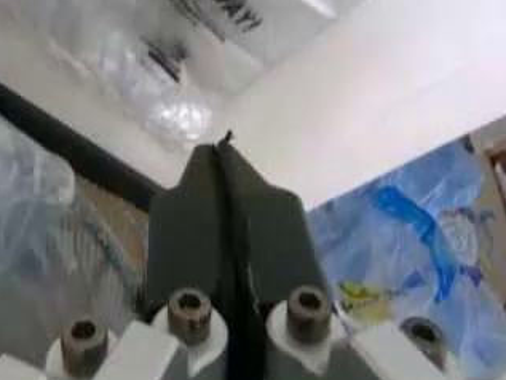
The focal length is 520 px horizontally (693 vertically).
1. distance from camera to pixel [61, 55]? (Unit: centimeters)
38.0 cm
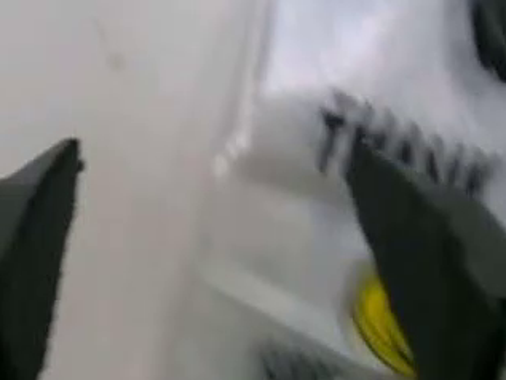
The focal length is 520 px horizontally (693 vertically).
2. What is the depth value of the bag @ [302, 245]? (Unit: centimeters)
36.0 cm
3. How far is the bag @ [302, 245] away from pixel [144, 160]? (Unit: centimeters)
12.0 cm
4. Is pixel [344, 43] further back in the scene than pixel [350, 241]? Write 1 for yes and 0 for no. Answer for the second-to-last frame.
0
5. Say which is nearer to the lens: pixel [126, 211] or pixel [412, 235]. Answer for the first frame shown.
pixel [126, 211]
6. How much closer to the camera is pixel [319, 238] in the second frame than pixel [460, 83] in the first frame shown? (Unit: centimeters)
26.4 cm
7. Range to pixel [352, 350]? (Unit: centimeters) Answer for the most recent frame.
38.1 cm
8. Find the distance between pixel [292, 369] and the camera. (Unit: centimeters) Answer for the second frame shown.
37.6 cm
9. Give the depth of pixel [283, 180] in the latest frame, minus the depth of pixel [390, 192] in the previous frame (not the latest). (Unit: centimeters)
-60.4 cm
